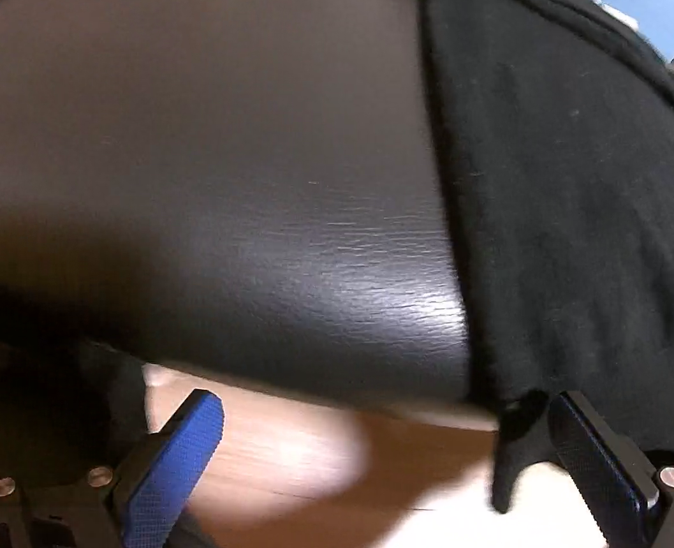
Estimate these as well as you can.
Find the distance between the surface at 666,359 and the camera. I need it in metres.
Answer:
0.114 m
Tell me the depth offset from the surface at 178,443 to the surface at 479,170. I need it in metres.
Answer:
0.044 m
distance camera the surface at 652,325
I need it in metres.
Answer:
0.118 m
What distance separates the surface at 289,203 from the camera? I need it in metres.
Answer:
0.111 m
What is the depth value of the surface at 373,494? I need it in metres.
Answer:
0.590 m
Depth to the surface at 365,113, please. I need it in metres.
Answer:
0.135 m
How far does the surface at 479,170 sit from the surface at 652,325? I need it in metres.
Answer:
0.094 m
